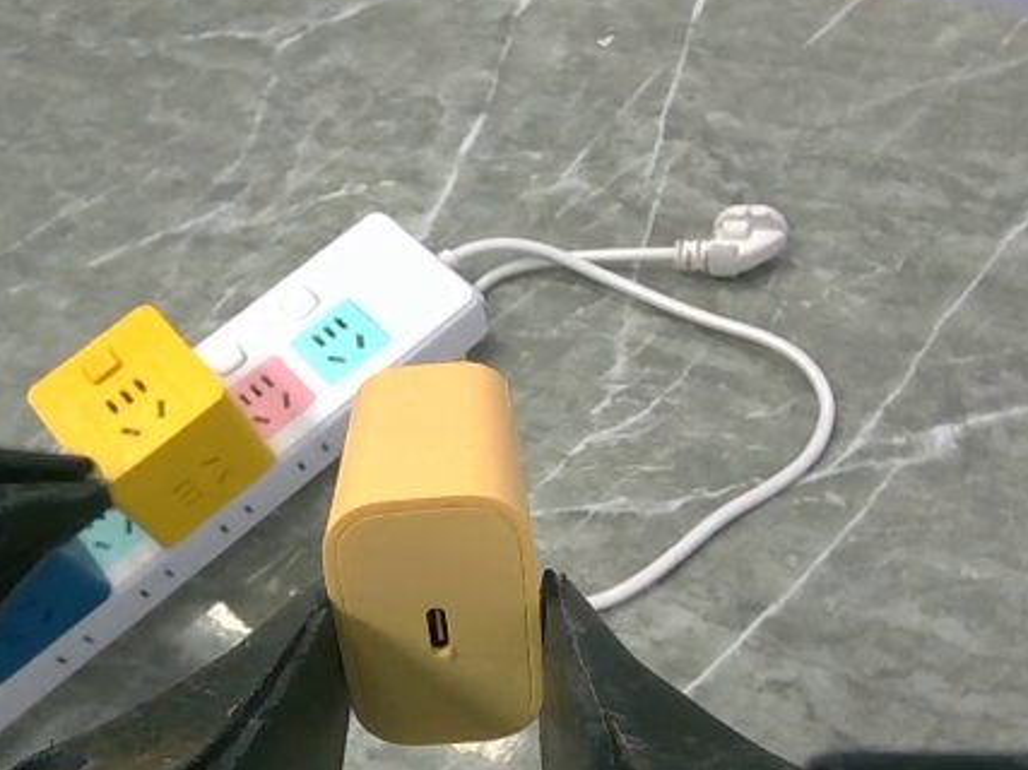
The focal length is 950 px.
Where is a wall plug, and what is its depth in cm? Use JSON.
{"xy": [737, 232], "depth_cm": 43.2}
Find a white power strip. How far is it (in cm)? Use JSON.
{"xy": [388, 292], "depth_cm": 42.8}
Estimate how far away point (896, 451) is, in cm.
40.1
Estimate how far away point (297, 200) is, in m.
0.507
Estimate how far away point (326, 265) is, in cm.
43.9
